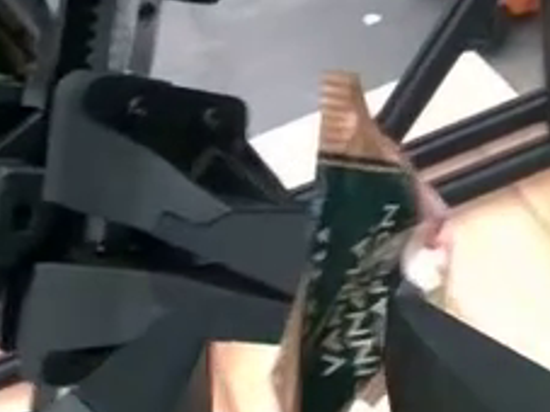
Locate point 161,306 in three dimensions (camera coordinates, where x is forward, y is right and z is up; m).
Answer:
(0.163, -0.024, -0.021)

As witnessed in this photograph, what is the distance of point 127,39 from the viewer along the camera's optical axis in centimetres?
18.2

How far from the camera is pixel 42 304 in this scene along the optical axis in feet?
0.554

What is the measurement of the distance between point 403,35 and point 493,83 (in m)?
1.695

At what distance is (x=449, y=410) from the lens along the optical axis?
8.3 cm

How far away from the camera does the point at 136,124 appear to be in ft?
0.562

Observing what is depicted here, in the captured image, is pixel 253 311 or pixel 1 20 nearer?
pixel 253 311

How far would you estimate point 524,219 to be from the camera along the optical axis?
0.620m

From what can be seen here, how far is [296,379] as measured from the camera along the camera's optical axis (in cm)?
11.8

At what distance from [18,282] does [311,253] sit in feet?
0.301

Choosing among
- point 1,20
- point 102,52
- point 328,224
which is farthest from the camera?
point 1,20

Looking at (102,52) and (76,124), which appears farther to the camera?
(102,52)

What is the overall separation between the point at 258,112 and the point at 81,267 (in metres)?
2.140

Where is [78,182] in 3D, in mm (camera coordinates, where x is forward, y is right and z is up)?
(163, -41, 5)

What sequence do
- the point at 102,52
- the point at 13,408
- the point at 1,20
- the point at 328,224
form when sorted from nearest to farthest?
the point at 328,224
the point at 102,52
the point at 1,20
the point at 13,408

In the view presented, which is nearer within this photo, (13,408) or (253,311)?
(253,311)

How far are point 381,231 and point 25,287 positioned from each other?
95mm

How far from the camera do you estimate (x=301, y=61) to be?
2.421m

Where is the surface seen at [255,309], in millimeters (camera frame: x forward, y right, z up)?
(156, -4, -20)

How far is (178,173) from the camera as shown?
0.525ft

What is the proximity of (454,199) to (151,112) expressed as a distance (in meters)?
0.505

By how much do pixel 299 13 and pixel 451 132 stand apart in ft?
6.649

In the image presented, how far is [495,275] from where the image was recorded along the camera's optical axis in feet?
1.933
